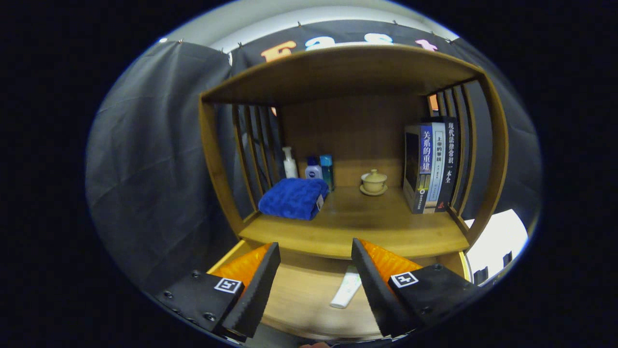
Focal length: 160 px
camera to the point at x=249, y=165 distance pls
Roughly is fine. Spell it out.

Four hundred thirty-two millimetres.

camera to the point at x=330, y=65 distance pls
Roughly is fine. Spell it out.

Two hundred thirteen millimetres.

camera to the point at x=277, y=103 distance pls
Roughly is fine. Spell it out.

Four hundred seventy-five millimetres.

